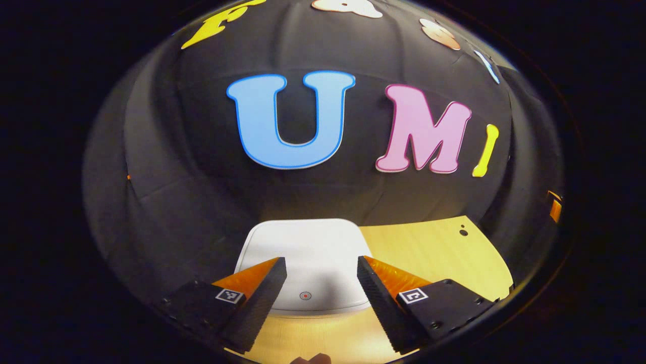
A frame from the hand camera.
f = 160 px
How far is the spot at (x=424, y=168) from me, looking through this camera? Use a full sentence. In camera coordinates, the spot at (x=424, y=168) has a depth of 48 cm.
Is the distance from the camera to the spot at (x=333, y=258) smaller than the distance from the camera to the spot at (x=415, y=207)? Reply YES or NO. YES
Tell me the distance from the viewpoint to the spot at (x=192, y=227). Use a full sentence. The depth of the spot at (x=192, y=227) is 50 cm.
From where the camera stands, is the spot at (x=247, y=129) or the spot at (x=383, y=288) closer? Use a full sentence. Of the spot at (x=383, y=288) and the spot at (x=247, y=129), the one nearer the lens is the spot at (x=383, y=288).
Is the gap between the camera and the spot at (x=451, y=220) smaller than 100 cm? Reply YES or NO. YES
